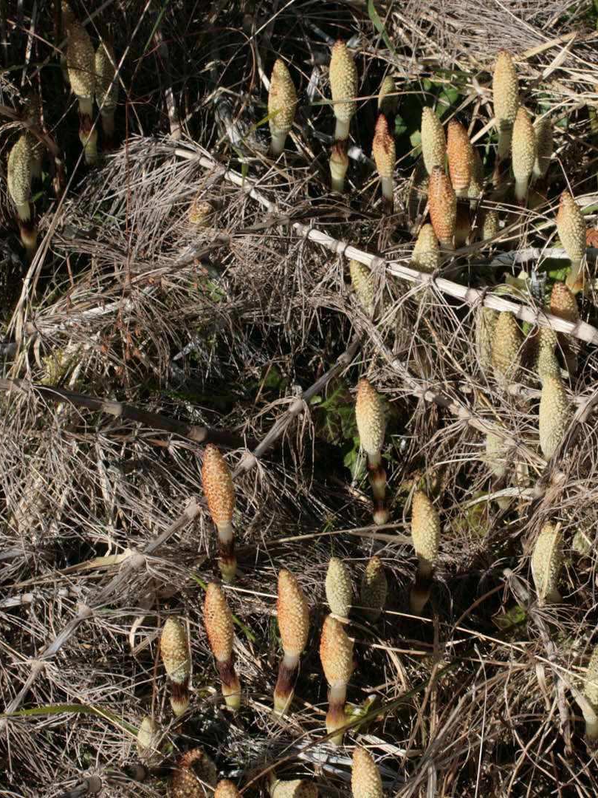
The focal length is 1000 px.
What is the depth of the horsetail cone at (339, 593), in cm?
180.5
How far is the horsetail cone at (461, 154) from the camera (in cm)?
222.5
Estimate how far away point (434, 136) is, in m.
2.283
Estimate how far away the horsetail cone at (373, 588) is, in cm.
199.3
